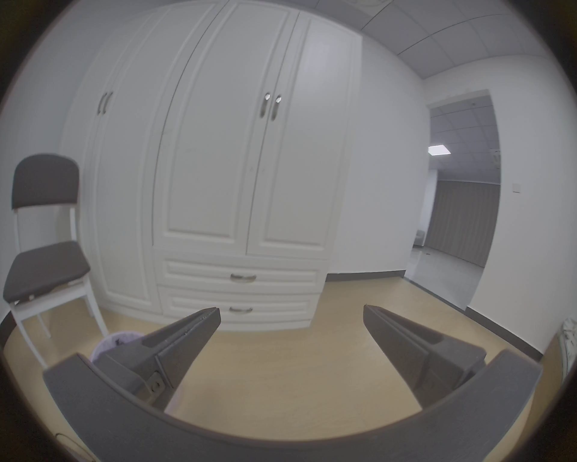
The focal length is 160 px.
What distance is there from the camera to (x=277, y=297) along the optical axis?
2.348 ft

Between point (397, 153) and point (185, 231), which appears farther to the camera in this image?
point (397, 153)

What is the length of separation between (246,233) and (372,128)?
58.29 inches

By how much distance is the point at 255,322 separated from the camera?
725 mm

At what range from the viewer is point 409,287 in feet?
4.931

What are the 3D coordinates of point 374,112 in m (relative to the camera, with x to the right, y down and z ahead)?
(0.831, -1.149, 1.158)

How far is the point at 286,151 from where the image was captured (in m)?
0.572

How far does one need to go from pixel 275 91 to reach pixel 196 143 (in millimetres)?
376

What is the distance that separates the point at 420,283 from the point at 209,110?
261.5 cm

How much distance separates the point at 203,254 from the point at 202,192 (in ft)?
0.795

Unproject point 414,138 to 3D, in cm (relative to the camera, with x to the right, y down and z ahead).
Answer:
(148.7, -109.0, 135.6)

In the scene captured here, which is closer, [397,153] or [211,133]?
[211,133]

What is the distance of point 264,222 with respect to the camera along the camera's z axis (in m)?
0.619

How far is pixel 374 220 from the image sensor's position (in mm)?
1436

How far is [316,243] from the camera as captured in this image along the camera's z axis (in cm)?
70.1

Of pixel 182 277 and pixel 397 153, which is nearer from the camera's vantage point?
pixel 182 277

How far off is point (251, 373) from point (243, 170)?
821mm

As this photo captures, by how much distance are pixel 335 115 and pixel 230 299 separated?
95.3 centimetres

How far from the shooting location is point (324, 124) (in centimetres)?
57.9

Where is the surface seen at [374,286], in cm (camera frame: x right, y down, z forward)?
(91.6, 58.2, 148.1)

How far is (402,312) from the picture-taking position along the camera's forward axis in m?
1.020

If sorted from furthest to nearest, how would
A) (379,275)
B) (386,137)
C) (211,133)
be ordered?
1. (379,275)
2. (386,137)
3. (211,133)

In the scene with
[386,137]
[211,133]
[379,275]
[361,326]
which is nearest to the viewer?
[211,133]
